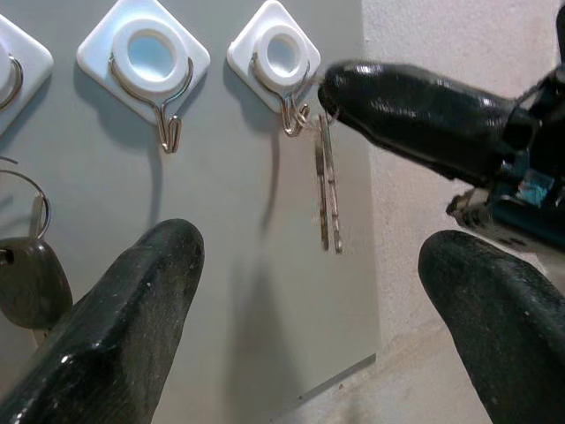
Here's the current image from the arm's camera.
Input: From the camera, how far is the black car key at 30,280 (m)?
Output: 0.120 metres
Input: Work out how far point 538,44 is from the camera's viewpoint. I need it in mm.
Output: 317 millimetres
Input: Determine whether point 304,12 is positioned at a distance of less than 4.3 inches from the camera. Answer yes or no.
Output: no
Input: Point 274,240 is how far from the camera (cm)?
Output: 19.3 centimetres
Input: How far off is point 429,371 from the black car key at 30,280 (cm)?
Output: 29.6 centimetres
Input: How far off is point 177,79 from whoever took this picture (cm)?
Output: 14.7 centimetres
